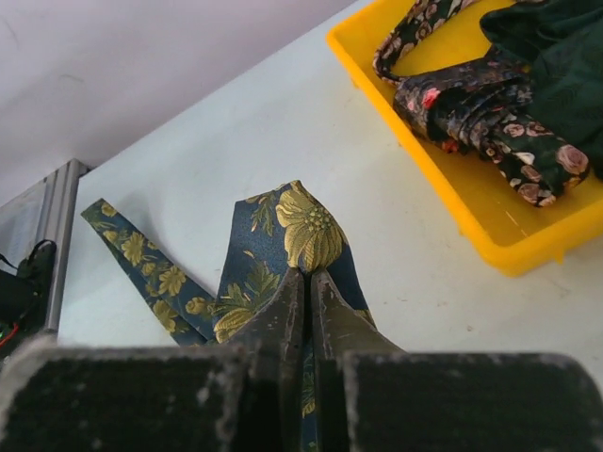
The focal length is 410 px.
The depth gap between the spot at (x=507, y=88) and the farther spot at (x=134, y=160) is 32.7cm.
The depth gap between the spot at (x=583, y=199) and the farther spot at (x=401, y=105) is 7.7cm.
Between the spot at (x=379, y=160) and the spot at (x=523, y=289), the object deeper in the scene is the spot at (x=379, y=160).
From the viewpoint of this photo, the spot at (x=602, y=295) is 27.9cm away.
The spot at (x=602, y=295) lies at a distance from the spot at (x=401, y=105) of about 23.1cm.
